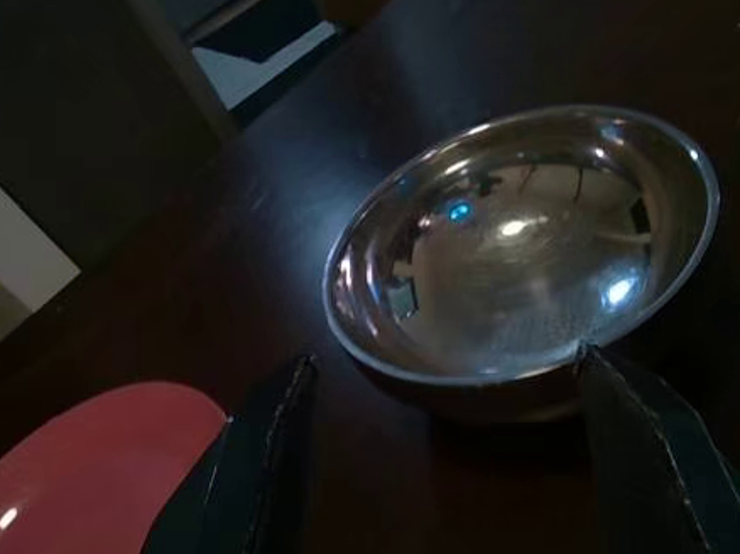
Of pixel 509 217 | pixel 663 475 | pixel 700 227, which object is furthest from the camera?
pixel 509 217

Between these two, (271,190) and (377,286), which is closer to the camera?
(377,286)

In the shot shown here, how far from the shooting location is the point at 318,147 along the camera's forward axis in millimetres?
560

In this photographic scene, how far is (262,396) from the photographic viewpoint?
0.095m

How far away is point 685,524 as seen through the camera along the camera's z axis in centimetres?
7.2

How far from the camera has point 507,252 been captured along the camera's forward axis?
324mm

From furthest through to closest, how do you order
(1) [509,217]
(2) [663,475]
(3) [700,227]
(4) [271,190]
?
(4) [271,190]
(1) [509,217]
(3) [700,227]
(2) [663,475]

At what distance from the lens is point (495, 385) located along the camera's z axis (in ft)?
0.779

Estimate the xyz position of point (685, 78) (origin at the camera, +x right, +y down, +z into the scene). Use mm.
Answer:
(190, -120, 416)

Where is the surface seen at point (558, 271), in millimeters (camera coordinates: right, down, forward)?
(84, -3, 308)

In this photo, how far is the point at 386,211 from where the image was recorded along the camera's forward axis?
13.51 inches

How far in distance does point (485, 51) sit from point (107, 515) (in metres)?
0.432

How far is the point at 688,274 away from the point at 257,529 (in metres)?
0.191

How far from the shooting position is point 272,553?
3.00 inches

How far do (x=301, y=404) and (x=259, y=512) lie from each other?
0.023 m

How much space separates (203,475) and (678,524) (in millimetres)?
53

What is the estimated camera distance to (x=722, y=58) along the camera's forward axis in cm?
41.5

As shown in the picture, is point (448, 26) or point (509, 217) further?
point (448, 26)

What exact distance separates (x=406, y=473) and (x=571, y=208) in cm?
14.1

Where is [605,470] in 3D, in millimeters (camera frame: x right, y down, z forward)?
(33, 27, 96)

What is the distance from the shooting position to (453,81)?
1.796ft

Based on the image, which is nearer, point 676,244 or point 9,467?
point 676,244

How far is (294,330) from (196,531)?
0.329m
